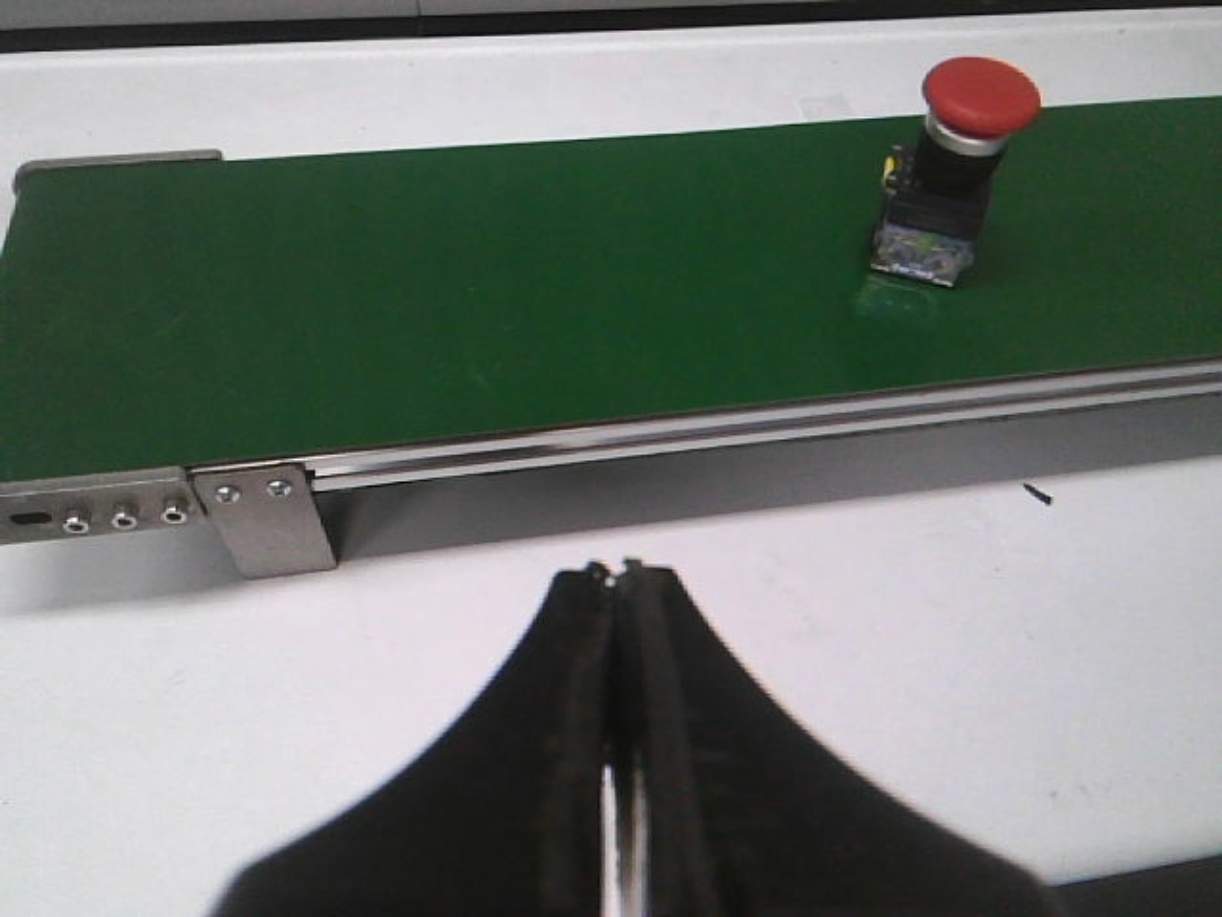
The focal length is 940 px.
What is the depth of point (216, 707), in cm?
32.4
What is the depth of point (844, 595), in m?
0.365
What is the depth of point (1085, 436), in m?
0.419
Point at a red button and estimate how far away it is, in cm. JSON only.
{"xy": [982, 96], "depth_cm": 32.3}
